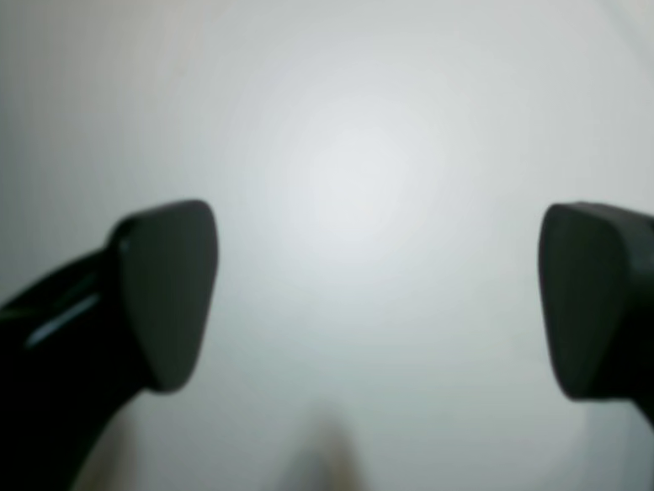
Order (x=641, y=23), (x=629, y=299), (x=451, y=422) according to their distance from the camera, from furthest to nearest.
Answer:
(x=641, y=23) → (x=451, y=422) → (x=629, y=299)

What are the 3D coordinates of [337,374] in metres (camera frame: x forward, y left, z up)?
(0.210, -0.005, -0.059)

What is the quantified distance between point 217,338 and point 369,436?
81 millimetres

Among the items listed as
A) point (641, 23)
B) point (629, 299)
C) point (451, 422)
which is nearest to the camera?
point (629, 299)

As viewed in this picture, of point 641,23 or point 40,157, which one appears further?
point 641,23

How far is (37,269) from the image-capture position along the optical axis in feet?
0.683

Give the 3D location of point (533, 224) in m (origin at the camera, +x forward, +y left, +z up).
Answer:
(0.251, -0.119, 0.012)

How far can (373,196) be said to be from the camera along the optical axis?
0.794 feet

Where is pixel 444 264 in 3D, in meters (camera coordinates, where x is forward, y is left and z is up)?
(0.236, -0.062, -0.010)

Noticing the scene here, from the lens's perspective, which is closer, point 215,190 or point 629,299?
point 629,299

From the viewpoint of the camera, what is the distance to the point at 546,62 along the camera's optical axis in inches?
11.47

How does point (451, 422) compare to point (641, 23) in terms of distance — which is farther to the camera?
point (641, 23)

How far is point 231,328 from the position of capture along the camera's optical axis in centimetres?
21.2

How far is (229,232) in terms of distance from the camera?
8.86 inches

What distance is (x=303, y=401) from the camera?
8.08 inches

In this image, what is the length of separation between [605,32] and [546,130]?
0.108 meters

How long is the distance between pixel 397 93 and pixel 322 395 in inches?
6.79

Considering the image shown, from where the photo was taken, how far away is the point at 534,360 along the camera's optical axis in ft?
0.739

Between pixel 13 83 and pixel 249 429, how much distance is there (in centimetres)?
19.3

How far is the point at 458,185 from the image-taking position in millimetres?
252

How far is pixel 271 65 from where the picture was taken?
10.14 inches

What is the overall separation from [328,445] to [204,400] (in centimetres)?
5.7

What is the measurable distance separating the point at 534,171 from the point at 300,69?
0.486 feet
